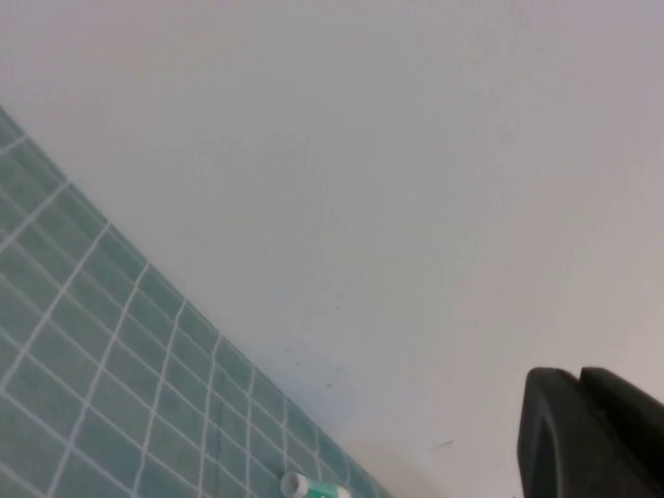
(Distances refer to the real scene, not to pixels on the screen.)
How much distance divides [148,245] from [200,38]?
0.19 meters

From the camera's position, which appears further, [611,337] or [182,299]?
[611,337]

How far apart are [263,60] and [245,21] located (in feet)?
0.11

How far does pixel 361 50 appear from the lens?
0.53 m

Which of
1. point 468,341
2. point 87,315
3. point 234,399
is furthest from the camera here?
point 468,341

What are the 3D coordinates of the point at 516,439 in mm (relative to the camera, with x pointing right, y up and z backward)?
(204, -210, -699)

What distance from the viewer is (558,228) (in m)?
0.60

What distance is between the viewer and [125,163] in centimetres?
56.4

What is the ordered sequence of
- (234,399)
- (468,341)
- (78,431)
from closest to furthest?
1. (78,431)
2. (234,399)
3. (468,341)

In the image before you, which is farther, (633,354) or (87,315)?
(633,354)

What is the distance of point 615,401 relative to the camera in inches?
3.87

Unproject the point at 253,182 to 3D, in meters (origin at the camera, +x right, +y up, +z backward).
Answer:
(-0.072, 0.061, -0.576)

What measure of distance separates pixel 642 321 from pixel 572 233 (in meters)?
0.14

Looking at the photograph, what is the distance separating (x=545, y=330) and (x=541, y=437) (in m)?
0.57

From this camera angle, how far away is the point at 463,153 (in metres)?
0.56

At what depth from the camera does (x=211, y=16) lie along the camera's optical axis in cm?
51.9

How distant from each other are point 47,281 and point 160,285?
0.15 m

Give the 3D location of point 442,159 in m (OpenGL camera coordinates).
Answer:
(0.099, 0.080, -0.566)

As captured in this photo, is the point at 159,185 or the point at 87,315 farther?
the point at 159,185

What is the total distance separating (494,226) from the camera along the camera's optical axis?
1.951 feet

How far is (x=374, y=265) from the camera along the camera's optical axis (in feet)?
2.00

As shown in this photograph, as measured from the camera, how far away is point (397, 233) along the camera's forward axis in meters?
0.60

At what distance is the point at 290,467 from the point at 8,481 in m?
0.30
